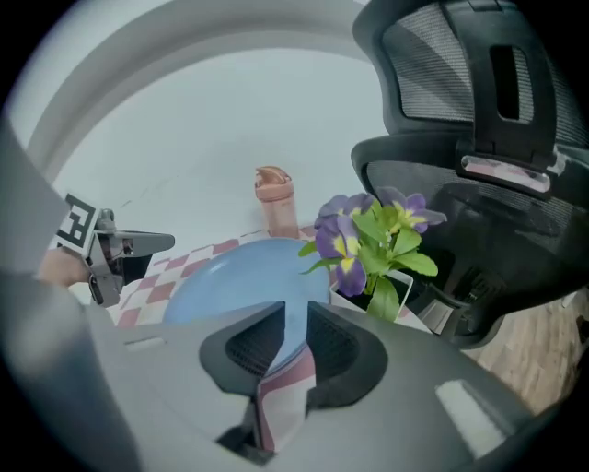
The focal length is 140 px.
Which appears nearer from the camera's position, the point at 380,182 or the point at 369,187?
the point at 380,182

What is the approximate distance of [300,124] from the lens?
35.9cm

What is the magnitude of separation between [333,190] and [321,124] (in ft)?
0.725

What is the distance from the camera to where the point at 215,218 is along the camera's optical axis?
398 millimetres

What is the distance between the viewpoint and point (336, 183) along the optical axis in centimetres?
46.0

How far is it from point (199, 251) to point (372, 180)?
1.702 feet

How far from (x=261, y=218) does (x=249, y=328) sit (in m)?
0.396

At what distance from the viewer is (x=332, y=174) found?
17.50 inches

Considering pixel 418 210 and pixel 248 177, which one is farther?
pixel 248 177

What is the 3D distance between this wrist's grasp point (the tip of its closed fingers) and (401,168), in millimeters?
235

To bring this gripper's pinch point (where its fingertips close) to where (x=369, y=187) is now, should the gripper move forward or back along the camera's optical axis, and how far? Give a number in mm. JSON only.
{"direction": "forward", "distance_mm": 177}

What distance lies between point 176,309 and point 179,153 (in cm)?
40.2

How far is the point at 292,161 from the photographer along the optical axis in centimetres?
39.7

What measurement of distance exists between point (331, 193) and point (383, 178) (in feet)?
0.804

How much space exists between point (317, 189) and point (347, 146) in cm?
19.1

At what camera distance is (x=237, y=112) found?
0.983ft

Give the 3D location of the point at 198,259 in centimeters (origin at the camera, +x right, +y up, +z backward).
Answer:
(-28.5, -7.6, -35.2)

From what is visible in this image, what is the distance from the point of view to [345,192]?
0.481 meters

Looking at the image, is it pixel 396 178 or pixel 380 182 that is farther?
pixel 380 182

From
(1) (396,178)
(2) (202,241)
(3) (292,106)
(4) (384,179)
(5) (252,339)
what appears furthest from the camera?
(2) (202,241)

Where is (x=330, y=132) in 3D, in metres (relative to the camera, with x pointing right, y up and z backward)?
(0.113, 0.330, -0.388)

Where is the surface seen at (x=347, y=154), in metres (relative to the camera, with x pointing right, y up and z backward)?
(0.178, 0.275, -0.430)

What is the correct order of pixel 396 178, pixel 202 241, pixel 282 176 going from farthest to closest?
1. pixel 202 241
2. pixel 282 176
3. pixel 396 178

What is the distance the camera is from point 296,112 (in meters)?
0.340

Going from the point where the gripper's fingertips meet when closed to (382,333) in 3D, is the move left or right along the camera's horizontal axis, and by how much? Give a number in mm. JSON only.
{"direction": "right", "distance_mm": 51}

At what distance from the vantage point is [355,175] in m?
0.467

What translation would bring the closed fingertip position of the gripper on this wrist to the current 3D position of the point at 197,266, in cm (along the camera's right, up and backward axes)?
(-25.8, -3.7, -21.5)
